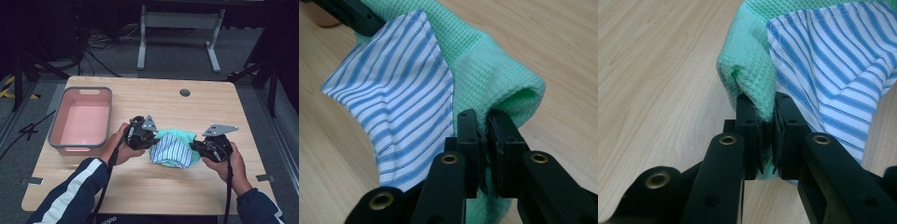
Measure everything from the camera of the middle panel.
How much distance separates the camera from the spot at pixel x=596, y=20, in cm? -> About 28.5cm.
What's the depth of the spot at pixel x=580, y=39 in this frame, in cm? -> About 26.8cm.
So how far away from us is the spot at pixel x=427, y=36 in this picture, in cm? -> About 12.4cm.
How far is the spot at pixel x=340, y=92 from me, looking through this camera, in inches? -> About 5.6in.
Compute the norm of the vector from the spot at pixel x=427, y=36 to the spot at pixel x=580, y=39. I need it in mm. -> About 250mm.
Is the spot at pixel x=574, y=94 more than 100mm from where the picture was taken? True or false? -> True.
